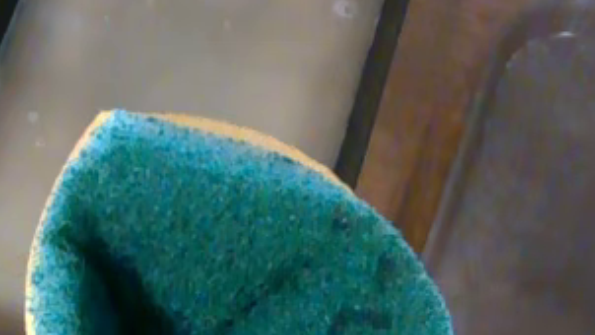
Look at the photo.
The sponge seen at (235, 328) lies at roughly 7.6 cm from the camera.
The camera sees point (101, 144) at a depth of 6.9 cm.
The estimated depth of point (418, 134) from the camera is 32.3 cm.
